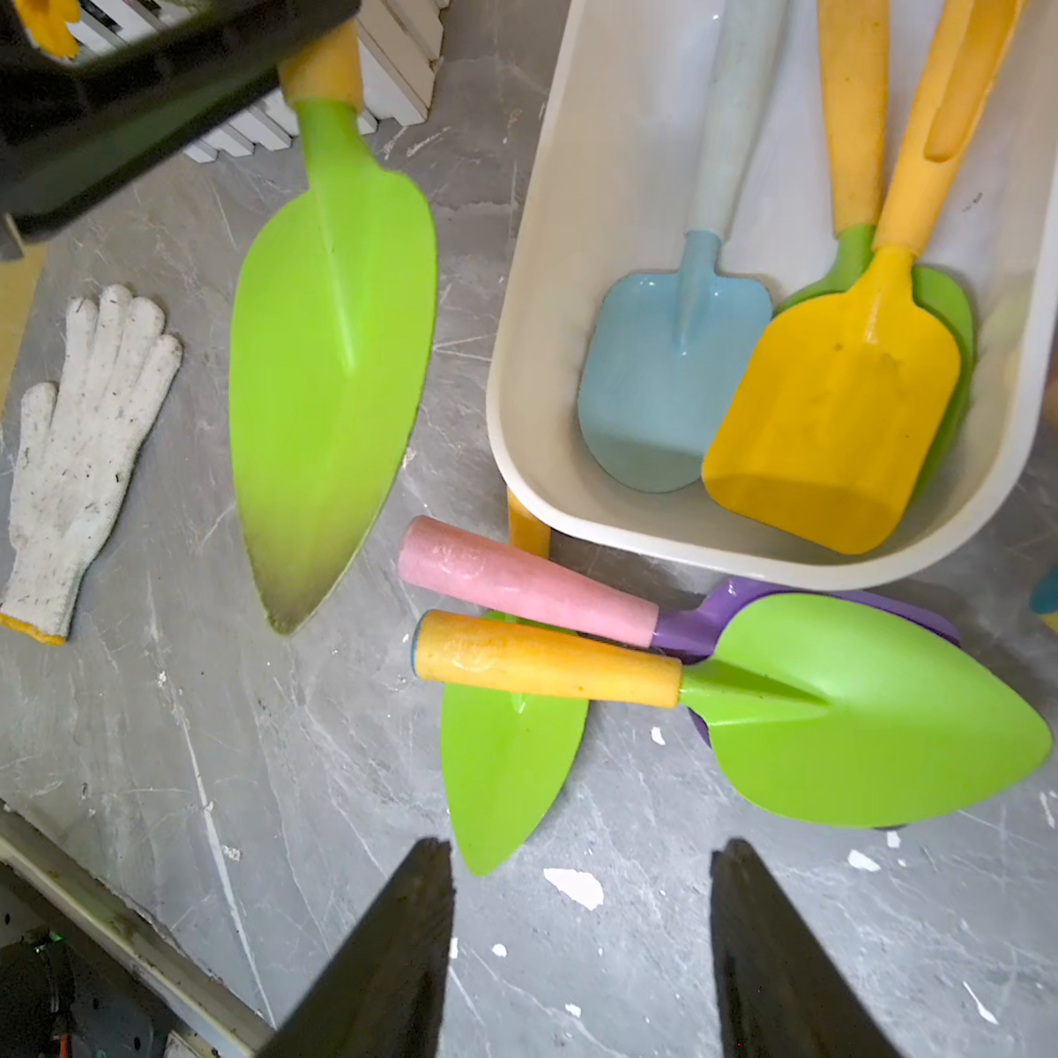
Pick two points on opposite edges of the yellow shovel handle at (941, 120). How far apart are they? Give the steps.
Actual span ≈ 2.1 cm
Edges: (911, 109), (972, 132)
Span in pixels = √((972 − 911)² + (132 − 109)²) = 65 px
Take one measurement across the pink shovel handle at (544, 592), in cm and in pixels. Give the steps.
Actual span ≈ 10.0 cm
Edges: (401, 544), (654, 629)
Span in pixels = √((654 − 401)² + (629 − 544)²) = 267 px
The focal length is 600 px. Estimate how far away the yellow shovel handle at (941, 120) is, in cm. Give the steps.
Depth = focal length × actual span / span in pixels = 600 × 2.1 / 65 = 19.4 cm
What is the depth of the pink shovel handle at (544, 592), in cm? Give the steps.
Depth = focal length × actual span / span in pixels = 600 × 10.0 / 267 = 22.5 cm
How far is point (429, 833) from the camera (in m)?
0.275
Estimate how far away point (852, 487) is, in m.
0.203
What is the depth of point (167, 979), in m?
0.326
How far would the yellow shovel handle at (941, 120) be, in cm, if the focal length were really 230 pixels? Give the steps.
Depth = focal length × actual span / span in pixels = 230 × 2.1 / 65 = 7.4 cm
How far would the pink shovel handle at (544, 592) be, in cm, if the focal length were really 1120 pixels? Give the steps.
Depth = focal length × actual span / span in pixels = 1120 × 10.0 / 267 = 41.9 cm
